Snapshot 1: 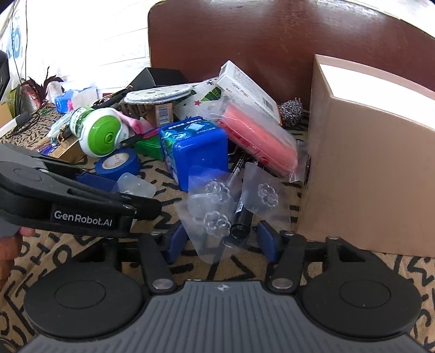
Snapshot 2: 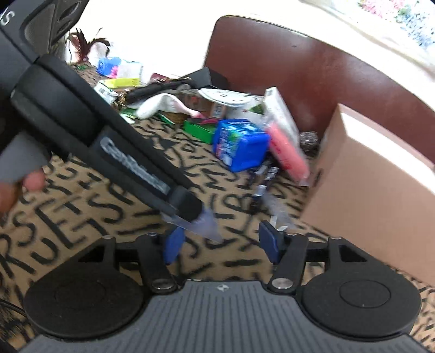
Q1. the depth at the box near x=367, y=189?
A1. 173 mm

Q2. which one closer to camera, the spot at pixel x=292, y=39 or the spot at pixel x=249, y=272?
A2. the spot at pixel x=249, y=272

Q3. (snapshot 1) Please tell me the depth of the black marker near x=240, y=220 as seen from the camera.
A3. 157 mm

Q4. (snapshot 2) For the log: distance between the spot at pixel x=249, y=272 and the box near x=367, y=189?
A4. 144 mm

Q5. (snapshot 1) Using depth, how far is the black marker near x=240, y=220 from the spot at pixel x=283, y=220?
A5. 40 mm

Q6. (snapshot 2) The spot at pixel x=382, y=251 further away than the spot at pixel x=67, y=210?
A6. yes

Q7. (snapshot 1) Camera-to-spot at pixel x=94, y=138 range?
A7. 194 mm

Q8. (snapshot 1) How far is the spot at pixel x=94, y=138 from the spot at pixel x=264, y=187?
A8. 193 mm

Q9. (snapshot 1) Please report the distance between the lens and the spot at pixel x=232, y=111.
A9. 204 mm

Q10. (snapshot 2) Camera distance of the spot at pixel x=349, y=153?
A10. 169 mm

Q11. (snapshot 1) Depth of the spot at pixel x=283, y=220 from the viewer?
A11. 168 mm

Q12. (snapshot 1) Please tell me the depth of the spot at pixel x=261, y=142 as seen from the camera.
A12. 198 mm

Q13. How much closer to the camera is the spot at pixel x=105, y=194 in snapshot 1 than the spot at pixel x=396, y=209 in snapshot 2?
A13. 49 mm

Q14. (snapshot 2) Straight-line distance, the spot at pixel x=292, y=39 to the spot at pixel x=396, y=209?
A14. 397 mm

